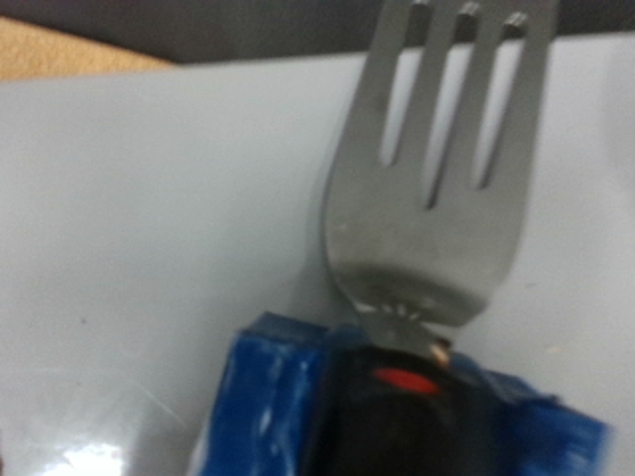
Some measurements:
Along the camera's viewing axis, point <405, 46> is 148 millimeters out.
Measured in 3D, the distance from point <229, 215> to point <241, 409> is 62 millimeters.
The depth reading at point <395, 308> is 119 millimeters.
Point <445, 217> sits 131 millimeters from the camera.
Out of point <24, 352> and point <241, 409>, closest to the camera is point <241, 409>.
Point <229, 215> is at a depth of 131 millimeters.
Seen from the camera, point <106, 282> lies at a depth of 125 millimeters.
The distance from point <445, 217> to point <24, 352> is 90 millimeters.
